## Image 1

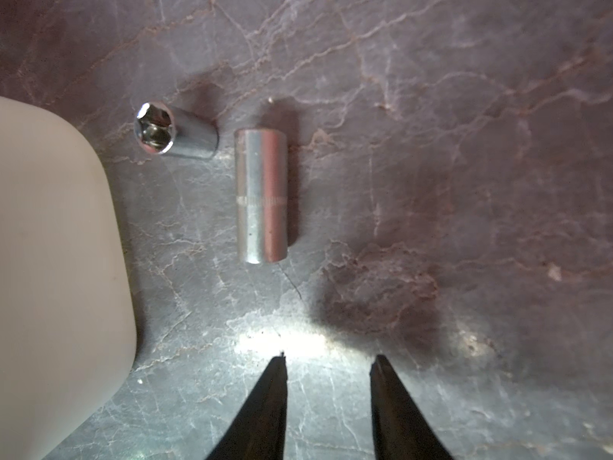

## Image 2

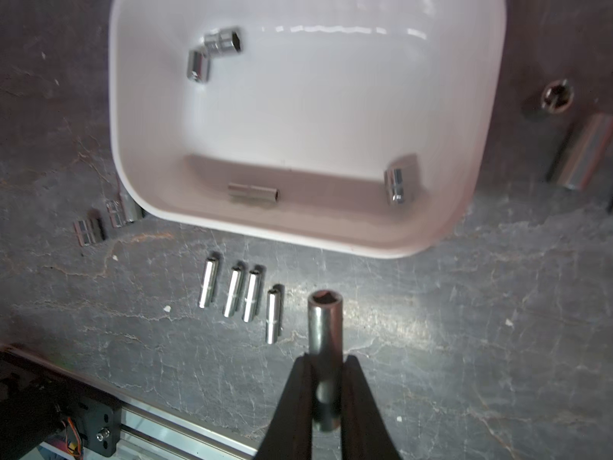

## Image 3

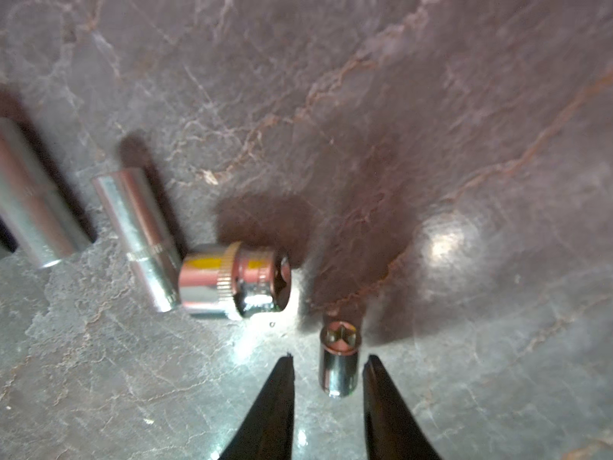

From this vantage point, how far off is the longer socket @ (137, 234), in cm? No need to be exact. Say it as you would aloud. Nine centimetres.
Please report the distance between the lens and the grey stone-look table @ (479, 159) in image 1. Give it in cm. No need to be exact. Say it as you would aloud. Nine centimetres.
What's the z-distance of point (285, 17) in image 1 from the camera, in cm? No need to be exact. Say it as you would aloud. Ten centimetres.
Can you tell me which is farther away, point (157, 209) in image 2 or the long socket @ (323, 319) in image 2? Point (157, 209) in image 2.
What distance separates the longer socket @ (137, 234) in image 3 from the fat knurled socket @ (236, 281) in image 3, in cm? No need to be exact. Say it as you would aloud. Four centimetres.
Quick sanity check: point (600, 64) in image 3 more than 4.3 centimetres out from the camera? Yes.
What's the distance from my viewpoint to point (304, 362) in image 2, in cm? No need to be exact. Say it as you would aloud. Nine centimetres.
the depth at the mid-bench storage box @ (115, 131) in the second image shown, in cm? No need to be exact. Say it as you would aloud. Nineteen centimetres.
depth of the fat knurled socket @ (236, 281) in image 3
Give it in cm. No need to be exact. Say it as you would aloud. Eight centimetres.
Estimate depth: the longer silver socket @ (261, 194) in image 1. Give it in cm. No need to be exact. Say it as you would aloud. Ten centimetres.
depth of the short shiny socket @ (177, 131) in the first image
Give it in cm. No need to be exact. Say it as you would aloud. Ten centimetres.
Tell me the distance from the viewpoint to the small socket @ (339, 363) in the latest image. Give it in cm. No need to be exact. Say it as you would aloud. Nine centimetres.
